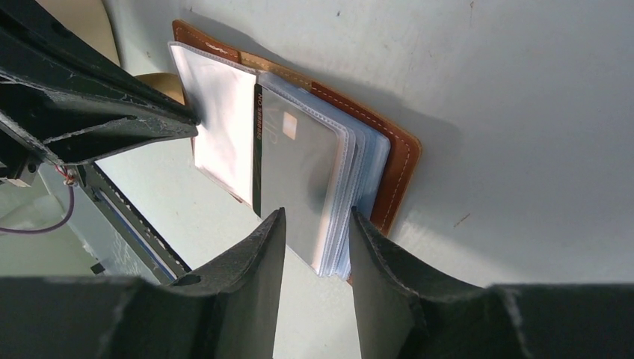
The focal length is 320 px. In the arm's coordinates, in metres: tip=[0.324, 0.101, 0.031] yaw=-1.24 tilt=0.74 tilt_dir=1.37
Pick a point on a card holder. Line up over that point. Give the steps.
Card holder: at (406, 149)
Going straight down, the gripper lands at: (320, 212)
Offset right in the image ≈ 0.031 m
Offset up in the image ≈ 0.038 m
Image right, in the arm's axes = (cos(yaw), sin(yaw)) = (cos(-1.24), sin(-1.24)) = (0.325, -0.946)
Image up, in the arm's axes = (-sin(yaw), cos(yaw)) = (0.946, 0.325)
Move = offset right × image right + offset up × image up = 0.031 × (0.325, -0.946) + 0.038 × (0.946, 0.325) = (0.046, -0.017) m
Goal = tip + move = (0.324, 0.101) + (0.046, -0.017) = (0.370, 0.084) m
Length of the move = √(0.046² + (-0.017)²) = 0.049 m
Lined up before the move (within 0.02 m)? 0.049 ≥ 0.02, so no
